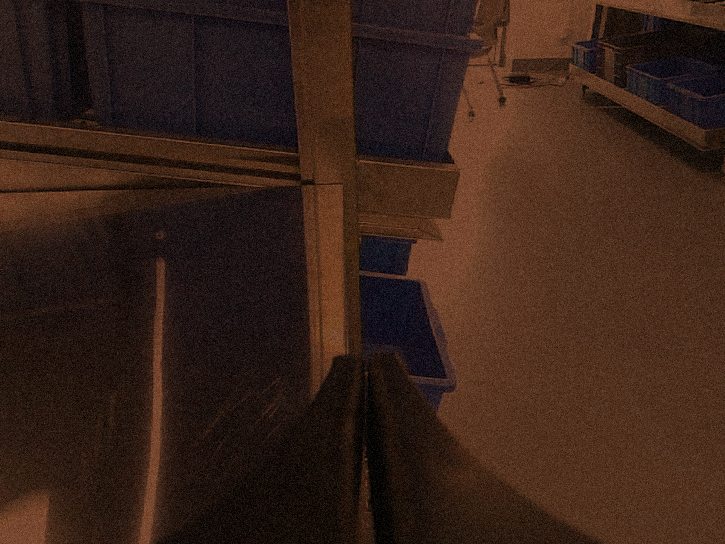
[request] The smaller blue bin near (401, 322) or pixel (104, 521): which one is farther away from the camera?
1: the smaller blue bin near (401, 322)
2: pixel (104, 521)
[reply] 1
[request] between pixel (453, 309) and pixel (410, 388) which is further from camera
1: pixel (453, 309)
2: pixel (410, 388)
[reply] 1
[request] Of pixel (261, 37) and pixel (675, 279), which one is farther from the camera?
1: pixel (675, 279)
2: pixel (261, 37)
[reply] 1
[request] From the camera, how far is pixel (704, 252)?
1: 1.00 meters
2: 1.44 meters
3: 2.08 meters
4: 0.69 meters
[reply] 3
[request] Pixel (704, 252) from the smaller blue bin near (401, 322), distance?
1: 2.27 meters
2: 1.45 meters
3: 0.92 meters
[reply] 2
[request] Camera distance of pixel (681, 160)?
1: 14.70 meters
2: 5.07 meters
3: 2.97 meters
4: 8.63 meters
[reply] 3
